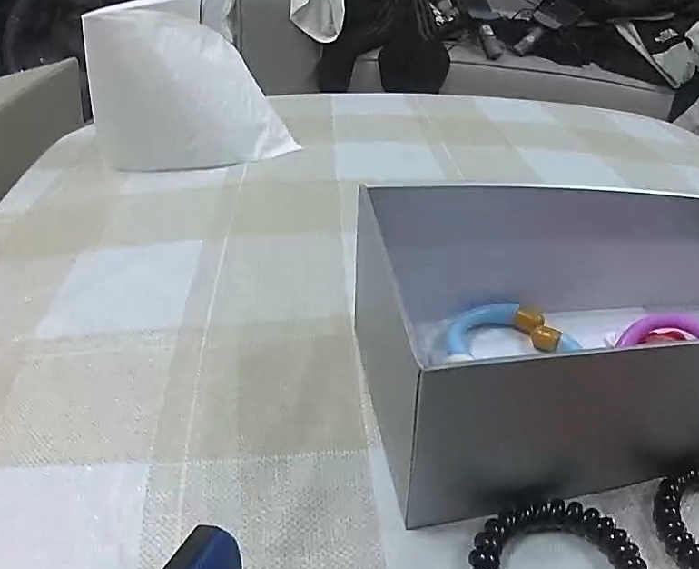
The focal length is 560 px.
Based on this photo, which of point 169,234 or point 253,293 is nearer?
point 253,293

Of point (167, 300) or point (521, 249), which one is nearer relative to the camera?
point (521, 249)

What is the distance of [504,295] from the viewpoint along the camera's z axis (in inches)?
9.01

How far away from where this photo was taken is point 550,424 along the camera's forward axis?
133 mm

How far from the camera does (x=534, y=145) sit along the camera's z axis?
1.450ft

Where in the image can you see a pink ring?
(662,331)

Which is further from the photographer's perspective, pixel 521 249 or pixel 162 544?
pixel 521 249

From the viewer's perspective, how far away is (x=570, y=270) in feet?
0.743

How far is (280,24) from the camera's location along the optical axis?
109.8 cm

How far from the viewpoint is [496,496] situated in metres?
0.149

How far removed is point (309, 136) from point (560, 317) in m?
0.272

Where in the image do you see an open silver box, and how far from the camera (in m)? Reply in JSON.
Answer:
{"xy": [620, 432], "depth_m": 0.141}

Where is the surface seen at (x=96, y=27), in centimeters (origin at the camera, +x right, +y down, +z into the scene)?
(-18.5, -18.3, 33.7)

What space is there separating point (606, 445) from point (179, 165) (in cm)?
33.4

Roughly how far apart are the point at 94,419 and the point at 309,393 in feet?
0.272

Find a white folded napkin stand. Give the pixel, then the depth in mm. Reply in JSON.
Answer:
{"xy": [175, 94], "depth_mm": 362}

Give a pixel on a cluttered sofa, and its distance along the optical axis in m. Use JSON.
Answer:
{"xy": [522, 67], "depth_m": 1.198}

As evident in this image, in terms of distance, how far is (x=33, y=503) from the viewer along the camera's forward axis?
0.158m

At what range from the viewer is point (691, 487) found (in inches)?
6.09

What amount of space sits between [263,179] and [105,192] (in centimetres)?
11.2

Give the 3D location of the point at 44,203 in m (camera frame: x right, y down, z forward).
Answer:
(-0.219, -0.065, 0.354)

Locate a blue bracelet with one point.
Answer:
[495, 326]
